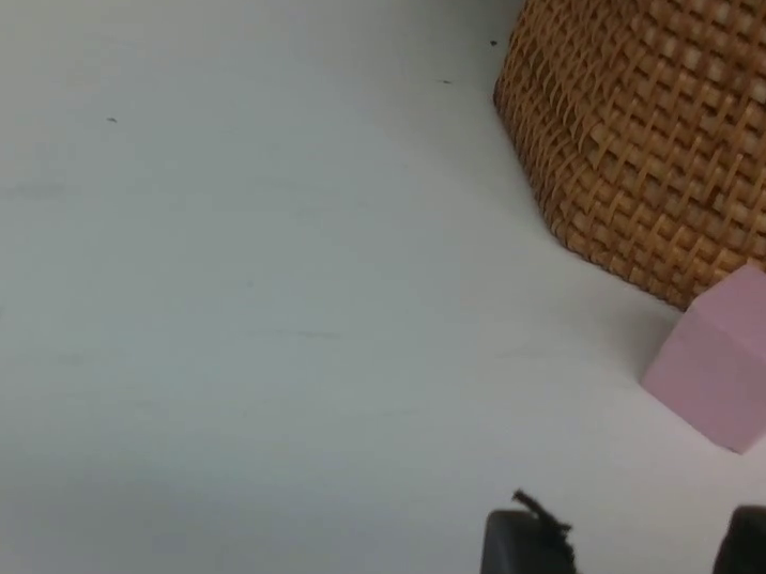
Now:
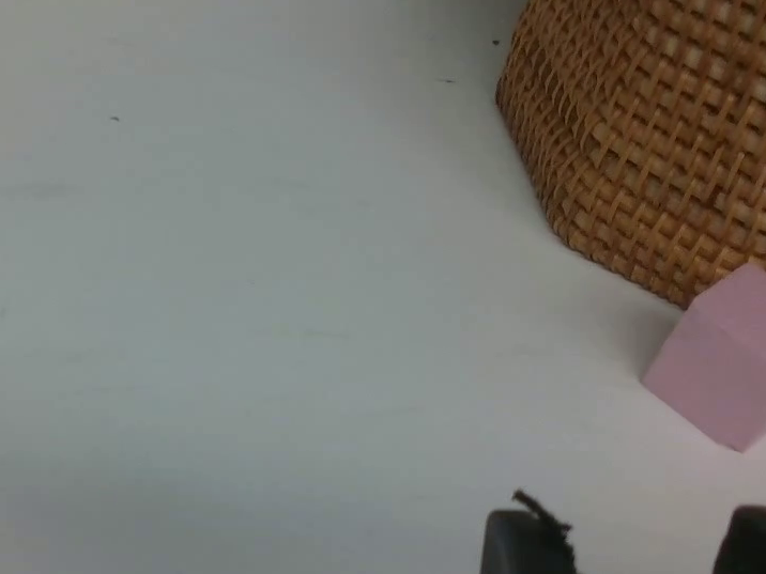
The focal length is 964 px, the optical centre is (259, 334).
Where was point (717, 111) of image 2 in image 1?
[715, 112]
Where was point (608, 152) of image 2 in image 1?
[606, 153]
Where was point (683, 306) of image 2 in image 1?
[681, 308]
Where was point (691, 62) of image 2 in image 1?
[690, 63]
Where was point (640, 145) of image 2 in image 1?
[638, 147]
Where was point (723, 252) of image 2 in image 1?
[722, 254]
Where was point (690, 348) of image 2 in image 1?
[688, 350]
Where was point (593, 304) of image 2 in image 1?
[591, 305]
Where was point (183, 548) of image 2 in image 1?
[179, 551]
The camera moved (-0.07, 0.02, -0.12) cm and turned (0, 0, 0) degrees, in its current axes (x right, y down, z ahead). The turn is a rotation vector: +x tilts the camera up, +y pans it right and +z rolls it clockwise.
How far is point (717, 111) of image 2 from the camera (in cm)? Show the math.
In image 1: (715, 112)
Lens distortion: small
Without the rotation = (715, 112) rotated by (0, 0, 0) degrees = (715, 112)
Parallax in x = 715 − 717 = -2 px, too small to triangulate
Depth ≈ 28.7 cm
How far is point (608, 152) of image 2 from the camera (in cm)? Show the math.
In image 1: (606, 153)
Lens distortion: small
Without the rotation = (606, 153) rotated by (0, 0, 0) degrees = (606, 153)
Parallax in x = 606 − 608 = -2 px, too small to triangulate
Depth ≈ 31.4 cm
